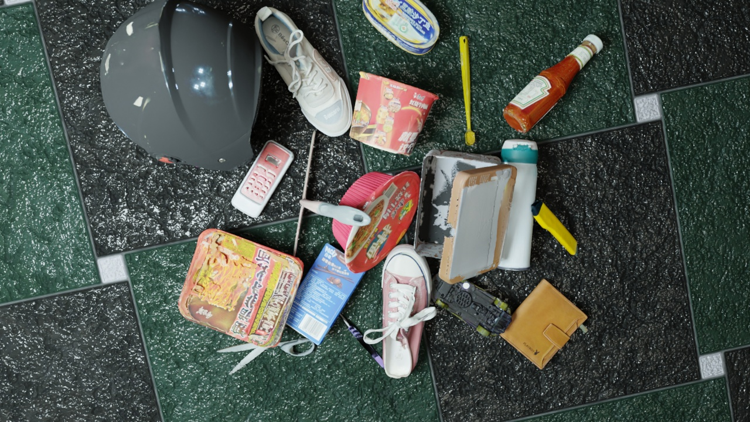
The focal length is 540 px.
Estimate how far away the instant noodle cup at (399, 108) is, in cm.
89.1
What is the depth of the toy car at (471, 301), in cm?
96.1
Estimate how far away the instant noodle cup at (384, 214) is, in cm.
89.1
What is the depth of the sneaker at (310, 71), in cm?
89.6
